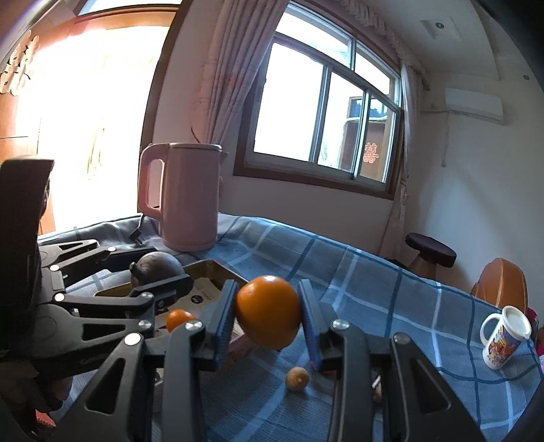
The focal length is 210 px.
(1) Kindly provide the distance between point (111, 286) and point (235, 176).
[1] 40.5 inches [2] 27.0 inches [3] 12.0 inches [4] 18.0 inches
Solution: 1
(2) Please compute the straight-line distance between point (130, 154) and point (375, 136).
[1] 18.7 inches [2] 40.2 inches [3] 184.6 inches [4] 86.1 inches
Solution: 4
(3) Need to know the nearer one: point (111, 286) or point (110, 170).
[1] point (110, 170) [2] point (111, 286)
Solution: 2
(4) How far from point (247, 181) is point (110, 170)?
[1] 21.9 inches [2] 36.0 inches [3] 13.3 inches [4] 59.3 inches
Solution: 2
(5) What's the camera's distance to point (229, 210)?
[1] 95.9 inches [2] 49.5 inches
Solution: 2
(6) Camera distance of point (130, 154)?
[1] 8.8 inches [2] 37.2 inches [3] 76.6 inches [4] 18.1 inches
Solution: 2
